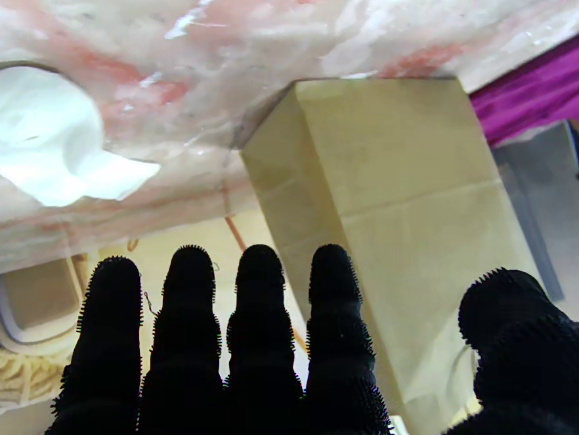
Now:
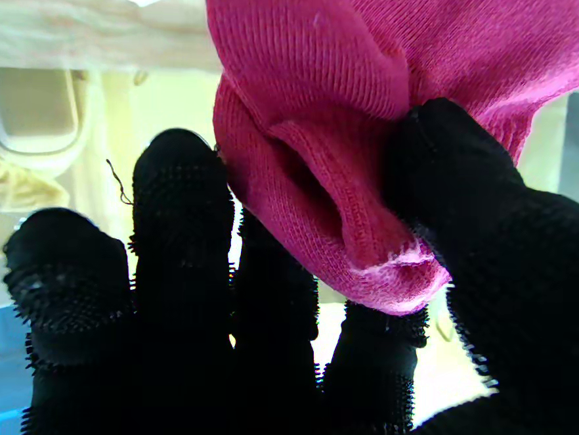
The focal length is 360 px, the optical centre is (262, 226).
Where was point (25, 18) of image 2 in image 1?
[26, 233]
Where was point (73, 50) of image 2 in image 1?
[70, 242]
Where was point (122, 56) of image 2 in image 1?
[113, 234]
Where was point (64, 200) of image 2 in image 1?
hidden
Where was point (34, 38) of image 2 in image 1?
[35, 243]
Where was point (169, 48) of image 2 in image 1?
[151, 218]
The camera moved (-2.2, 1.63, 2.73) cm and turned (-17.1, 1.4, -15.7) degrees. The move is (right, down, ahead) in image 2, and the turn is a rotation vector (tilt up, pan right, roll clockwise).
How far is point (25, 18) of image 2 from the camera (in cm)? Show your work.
In image 1: (26, 233)
Lens distortion: small
Without the rotation = (26, 233) rotated by (17.1, -1.4, 15.7) degrees = (19, 51)
Shift in y = 51 - 18 = 33 px
Pixels from centre = 51 - 226 = -175 px
Depth = (focal length * move down - pixels from centre * move ahead) / shift = (360 * 1.63 - (-175) * 2.73) / 33 = (586.8 - (-477.75)) / 33 = 1064.55 / 33 = 32.3 cm
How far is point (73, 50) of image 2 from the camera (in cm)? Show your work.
In image 1: (70, 242)
Lens distortion: small
Without the rotation = (70, 242) rotated by (17.1, -1.4, 15.7) degrees = (66, 75)
Shift in y = 75 - 50 = 25 px
Pixels from centre = 75 - 226 = -151 px
Depth = (focal length * move down - pixels from centre * move ahead) / shift = (360 * 1.63 - (-151) * 2.73) / 25 = (586.8 - (-412.23)) / 25 = 999.03 / 25 = 40.0 cm
